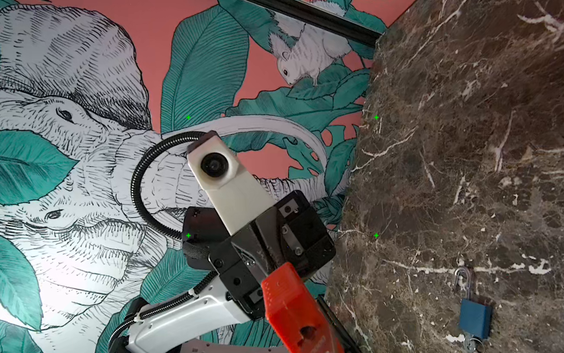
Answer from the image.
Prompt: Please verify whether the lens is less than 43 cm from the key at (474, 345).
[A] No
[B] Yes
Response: [B] Yes

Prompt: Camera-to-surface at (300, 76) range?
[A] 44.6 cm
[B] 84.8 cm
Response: [B] 84.8 cm

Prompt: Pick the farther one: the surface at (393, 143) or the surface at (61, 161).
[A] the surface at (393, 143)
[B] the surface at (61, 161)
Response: [B] the surface at (61, 161)

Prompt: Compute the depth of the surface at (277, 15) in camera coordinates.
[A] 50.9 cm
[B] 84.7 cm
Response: [B] 84.7 cm

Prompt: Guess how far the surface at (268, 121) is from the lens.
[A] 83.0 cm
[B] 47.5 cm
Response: [A] 83.0 cm

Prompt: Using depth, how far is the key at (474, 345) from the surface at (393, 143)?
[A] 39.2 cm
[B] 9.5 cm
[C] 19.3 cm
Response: [A] 39.2 cm

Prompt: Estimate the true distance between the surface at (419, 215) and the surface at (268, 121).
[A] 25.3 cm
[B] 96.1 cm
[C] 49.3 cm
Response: [C] 49.3 cm

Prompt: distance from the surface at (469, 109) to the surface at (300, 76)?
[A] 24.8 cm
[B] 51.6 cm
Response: [B] 51.6 cm

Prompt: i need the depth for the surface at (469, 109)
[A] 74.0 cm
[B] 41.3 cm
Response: [B] 41.3 cm

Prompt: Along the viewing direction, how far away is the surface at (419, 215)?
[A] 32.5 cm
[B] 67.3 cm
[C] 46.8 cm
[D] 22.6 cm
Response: [C] 46.8 cm

